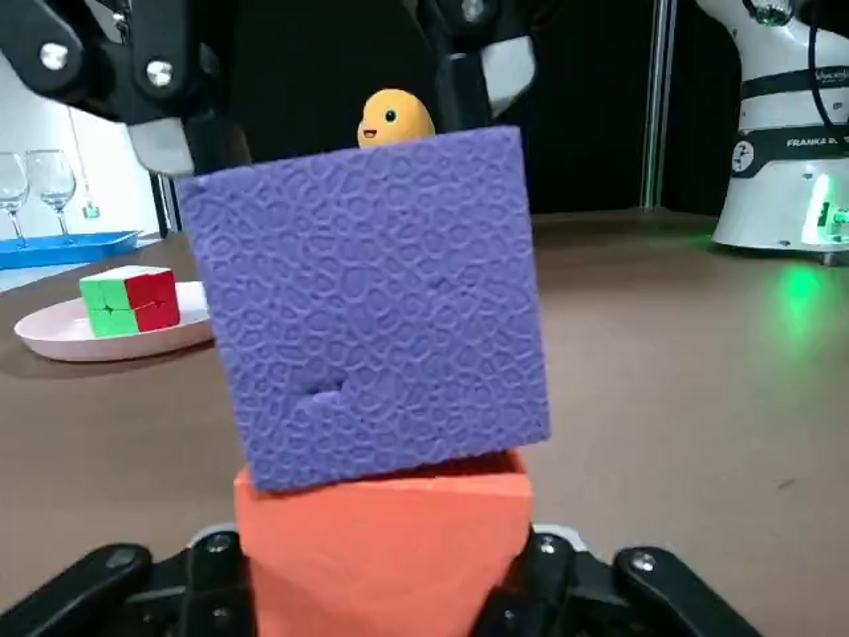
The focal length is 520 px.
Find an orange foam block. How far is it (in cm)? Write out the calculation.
Pixel: (395, 556)
Opposite edges: (249, 560), (524, 542)
Span in pixels = √((524 − 249)² + (560 − 542)²) = 276 px
Physical span ≈ 5.4 cm
Distance = focal length × physical span / span in pixels = 520 × 5.4 / 276 = 10.2 cm
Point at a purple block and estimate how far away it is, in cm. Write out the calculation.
Pixel: (369, 278)
Opposite edges: (346, 150), (399, 468)
Span in pixels = √((399 − 346)² + (468 − 150)²) = 322 px
Physical span ≈ 5.6 cm
Distance = focal length × physical span / span in pixels = 520 × 5.6 / 322 = 9.0 cm
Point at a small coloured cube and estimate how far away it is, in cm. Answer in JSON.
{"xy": [130, 299], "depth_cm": 39.7}
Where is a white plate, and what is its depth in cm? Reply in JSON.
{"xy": [63, 321], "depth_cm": 43.8}
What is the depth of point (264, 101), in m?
1.158
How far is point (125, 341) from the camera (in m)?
0.368
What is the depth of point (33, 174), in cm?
100.9
